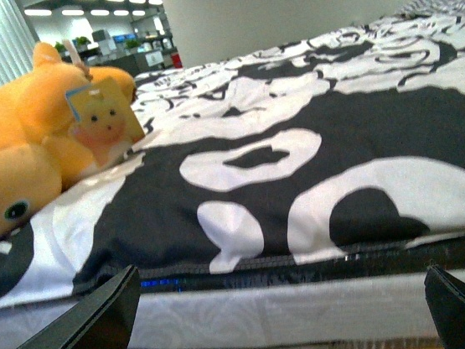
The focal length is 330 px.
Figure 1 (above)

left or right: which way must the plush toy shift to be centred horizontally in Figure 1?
right
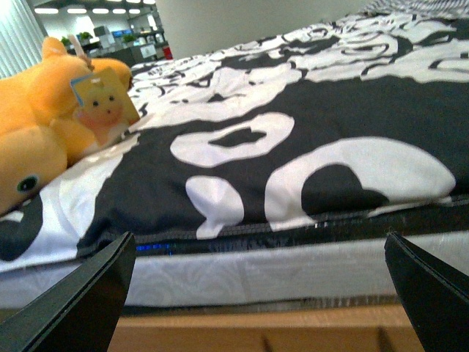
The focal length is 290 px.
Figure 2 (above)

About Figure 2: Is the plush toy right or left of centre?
left
